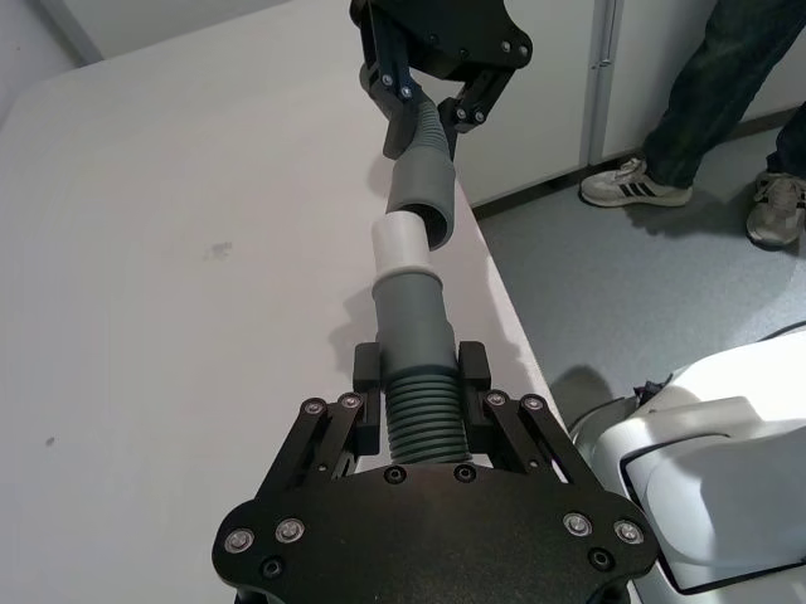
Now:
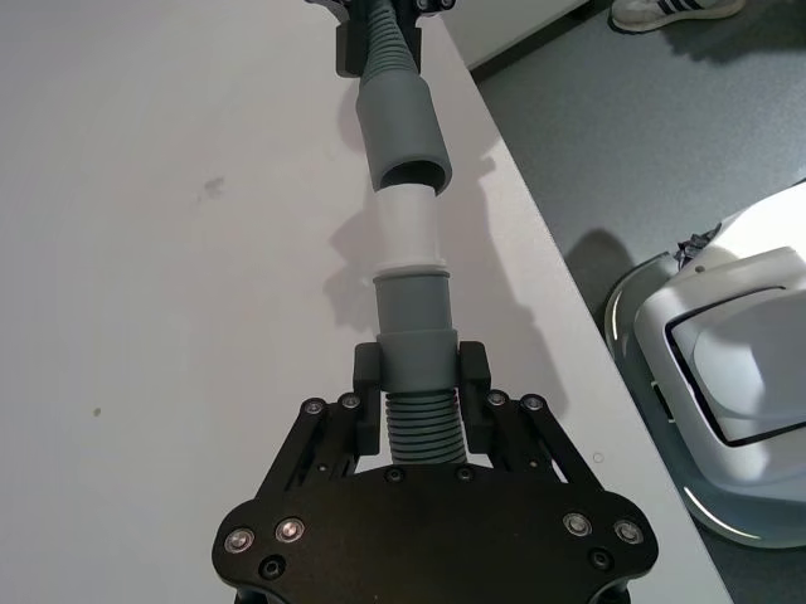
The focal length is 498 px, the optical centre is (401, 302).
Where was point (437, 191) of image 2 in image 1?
[435, 244]
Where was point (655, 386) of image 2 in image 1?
hidden
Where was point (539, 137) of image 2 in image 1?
[513, 279]
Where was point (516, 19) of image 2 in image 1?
[501, 179]
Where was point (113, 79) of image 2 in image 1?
[152, 154]
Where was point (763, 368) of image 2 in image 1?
[713, 511]
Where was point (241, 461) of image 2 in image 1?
[197, 505]
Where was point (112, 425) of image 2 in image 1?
[68, 457]
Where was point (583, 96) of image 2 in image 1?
[554, 250]
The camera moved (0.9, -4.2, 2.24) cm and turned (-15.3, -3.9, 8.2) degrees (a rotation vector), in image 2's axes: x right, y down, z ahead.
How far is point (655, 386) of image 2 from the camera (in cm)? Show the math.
Same point in image 1: hidden, so can't triangulate
Estimated depth ≈ 75.4 cm
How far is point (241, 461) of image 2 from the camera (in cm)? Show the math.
Same point in image 1: (197, 505)
Lens distortion: small
Without the rotation = (197, 505) rotated by (15.3, 3.9, -8.2) degrees = (268, 381)
Disparity in y = 381 − 461 = -80 px
Pixels from centre = 381 − 302 = 79 px
Depth = (focal length × move down − pixels from centre × move ahead) / disparity = (498 × (-4.2) − 79 × 2.24) / (-80) = (-2091.6 − 176.96) / (-80) = -2268.56 / (-80) = 28.4 cm
